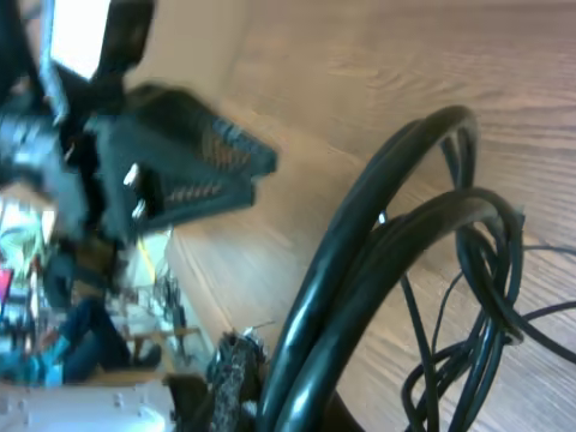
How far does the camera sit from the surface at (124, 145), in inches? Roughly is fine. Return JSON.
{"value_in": 8}
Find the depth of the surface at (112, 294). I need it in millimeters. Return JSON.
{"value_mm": 3526}
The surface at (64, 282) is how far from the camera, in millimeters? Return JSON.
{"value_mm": 3422}
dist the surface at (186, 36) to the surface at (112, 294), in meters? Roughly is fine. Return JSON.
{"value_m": 3.21}
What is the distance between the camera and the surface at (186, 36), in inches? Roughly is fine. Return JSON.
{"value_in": 33}
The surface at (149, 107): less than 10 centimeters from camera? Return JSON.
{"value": false}
